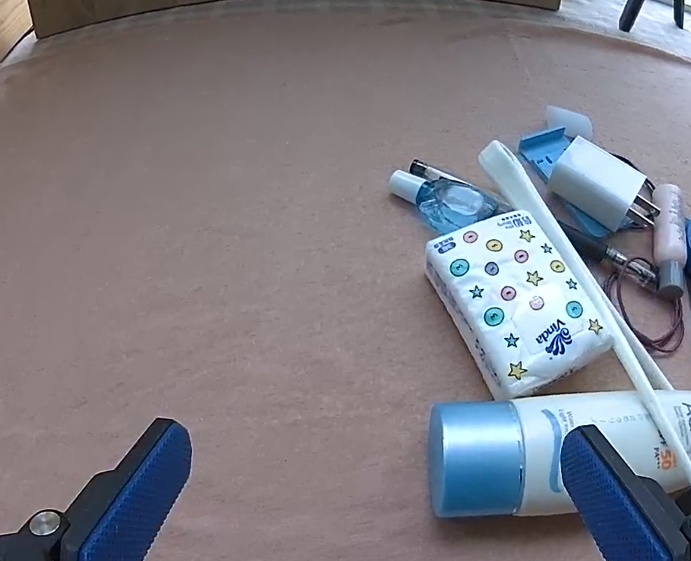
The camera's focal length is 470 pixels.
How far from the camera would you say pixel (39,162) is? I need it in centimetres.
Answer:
approximately 26.5 cm
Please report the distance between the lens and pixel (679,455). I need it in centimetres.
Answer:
approximately 13.7 cm
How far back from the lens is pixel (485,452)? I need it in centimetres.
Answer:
approximately 14.3 cm
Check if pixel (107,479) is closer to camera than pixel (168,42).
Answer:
yes
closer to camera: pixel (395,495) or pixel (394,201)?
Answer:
pixel (395,495)
